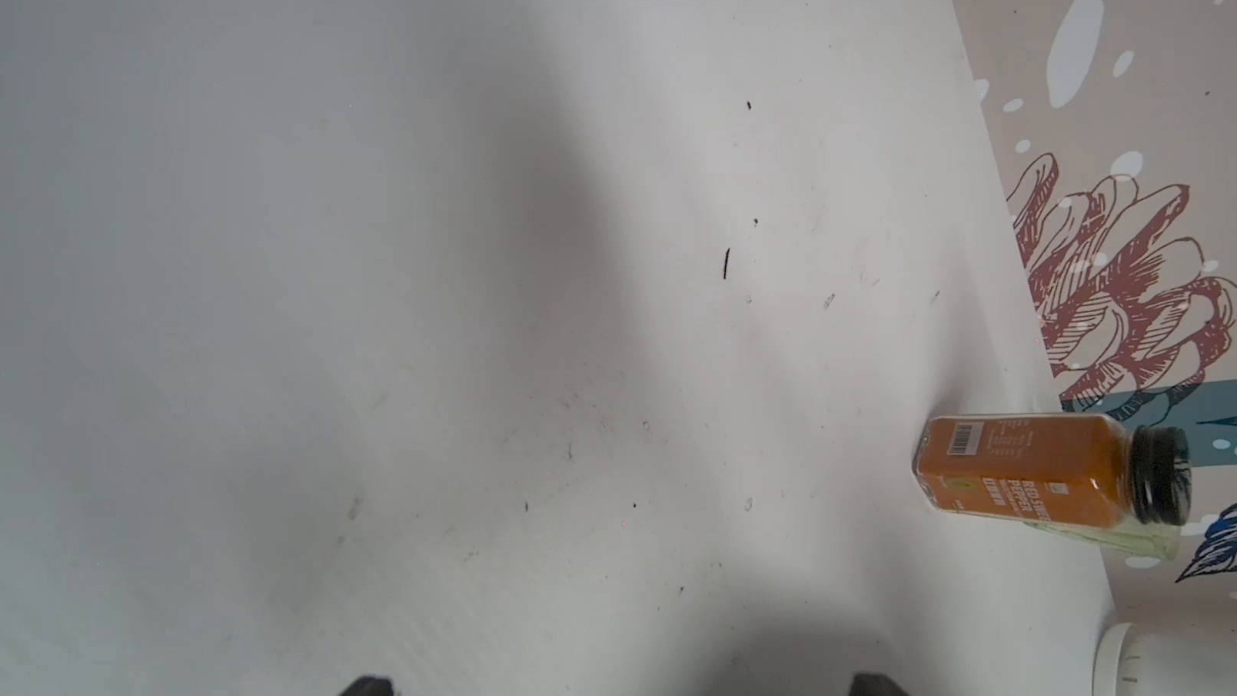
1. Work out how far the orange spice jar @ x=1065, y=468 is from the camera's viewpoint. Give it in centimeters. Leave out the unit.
24.9
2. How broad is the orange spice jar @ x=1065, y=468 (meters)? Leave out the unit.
0.052
